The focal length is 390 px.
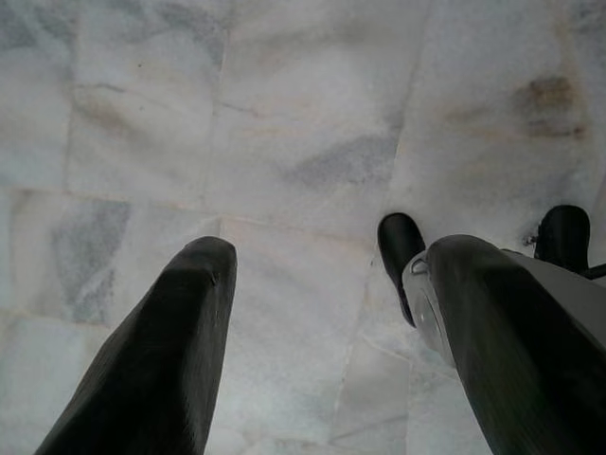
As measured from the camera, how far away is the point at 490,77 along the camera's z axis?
1.951 ft

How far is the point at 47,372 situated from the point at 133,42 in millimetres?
649

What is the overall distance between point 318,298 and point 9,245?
1.994 feet

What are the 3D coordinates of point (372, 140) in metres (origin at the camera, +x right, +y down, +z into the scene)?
(0.106, -0.144, 0.625)

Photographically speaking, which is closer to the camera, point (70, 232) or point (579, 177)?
point (579, 177)

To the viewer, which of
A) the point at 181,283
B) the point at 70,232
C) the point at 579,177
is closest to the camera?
the point at 181,283

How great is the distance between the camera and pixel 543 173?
0.600 meters

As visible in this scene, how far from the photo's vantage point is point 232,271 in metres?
0.090

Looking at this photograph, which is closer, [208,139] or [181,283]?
[181,283]

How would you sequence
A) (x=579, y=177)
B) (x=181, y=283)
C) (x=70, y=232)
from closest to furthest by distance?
(x=181, y=283), (x=579, y=177), (x=70, y=232)

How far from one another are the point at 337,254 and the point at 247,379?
11.04 inches

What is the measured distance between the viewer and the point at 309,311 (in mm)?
664

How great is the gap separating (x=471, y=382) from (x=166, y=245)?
2.208 ft

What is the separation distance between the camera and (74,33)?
68.1cm

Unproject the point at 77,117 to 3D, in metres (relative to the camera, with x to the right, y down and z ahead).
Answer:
(-0.419, -0.205, 0.694)

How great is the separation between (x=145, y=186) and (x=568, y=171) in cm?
70.3

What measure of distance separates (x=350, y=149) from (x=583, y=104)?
35.9cm

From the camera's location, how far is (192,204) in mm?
675

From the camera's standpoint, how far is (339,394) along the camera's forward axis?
0.670 meters

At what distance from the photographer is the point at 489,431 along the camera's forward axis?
0.248ft

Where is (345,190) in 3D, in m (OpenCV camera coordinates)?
(0.063, -0.065, 0.638)

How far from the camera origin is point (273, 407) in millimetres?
689
